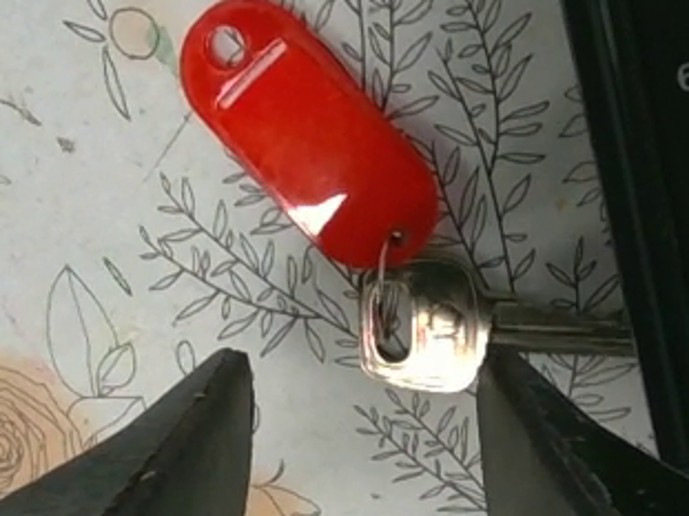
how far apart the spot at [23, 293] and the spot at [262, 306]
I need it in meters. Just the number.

0.045

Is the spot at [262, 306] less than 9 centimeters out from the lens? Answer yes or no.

No.

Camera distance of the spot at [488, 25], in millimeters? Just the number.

139

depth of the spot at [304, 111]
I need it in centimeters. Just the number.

14.6

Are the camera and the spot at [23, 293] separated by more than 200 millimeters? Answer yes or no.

No.

